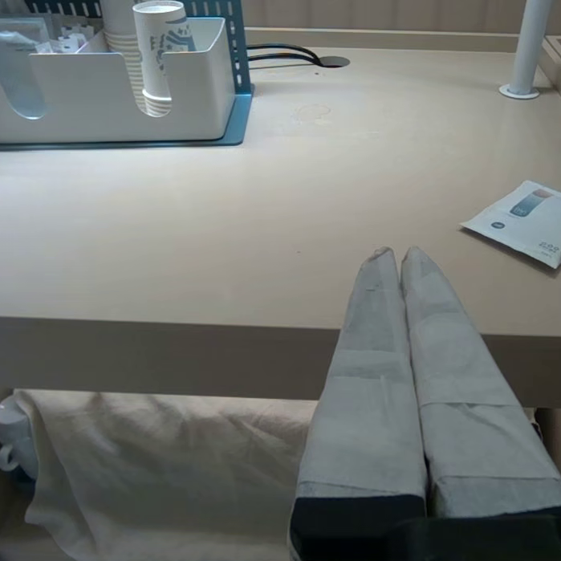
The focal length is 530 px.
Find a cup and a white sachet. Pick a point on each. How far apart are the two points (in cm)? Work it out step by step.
Cup: pixel (162, 25), depth ≈ 55.8 cm
White sachet: pixel (540, 221), depth ≈ 51.2 cm
Difference across the image ≈ 44.0 cm
Depth difference = 55.8 − 51.2 = 4.6 cm
Total distance = √(difference across the image² + depth difference²) = √(44.0² + 4.6²) = 44.2 cm
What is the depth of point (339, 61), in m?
0.88
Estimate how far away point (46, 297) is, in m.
0.43
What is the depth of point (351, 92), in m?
0.77
